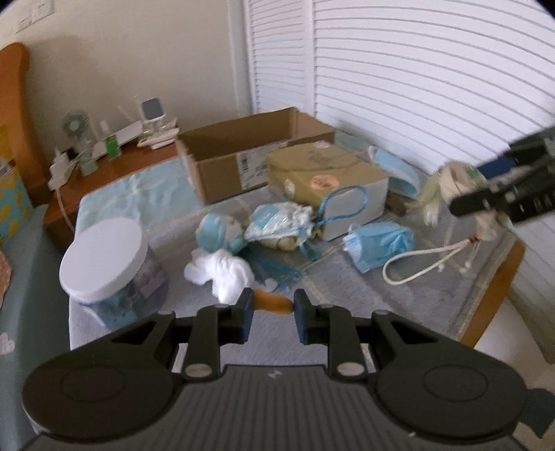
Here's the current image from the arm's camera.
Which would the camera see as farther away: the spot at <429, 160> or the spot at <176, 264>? the spot at <429, 160>
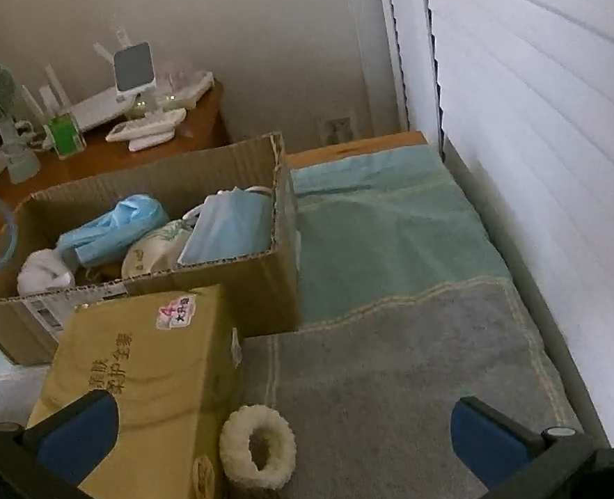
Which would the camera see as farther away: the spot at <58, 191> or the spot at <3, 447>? the spot at <58, 191>
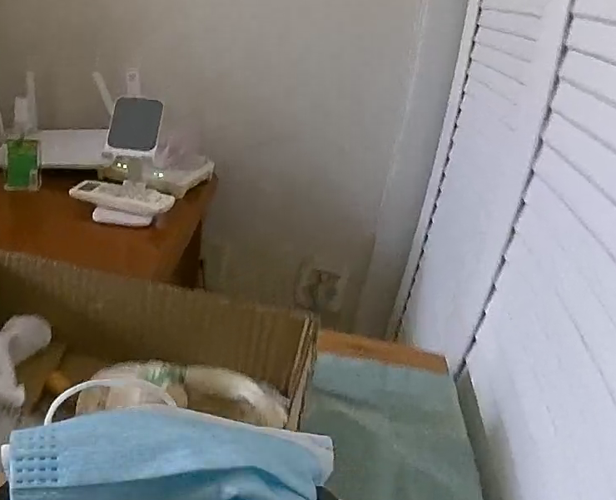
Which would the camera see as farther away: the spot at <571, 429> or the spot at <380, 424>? the spot at <380, 424>
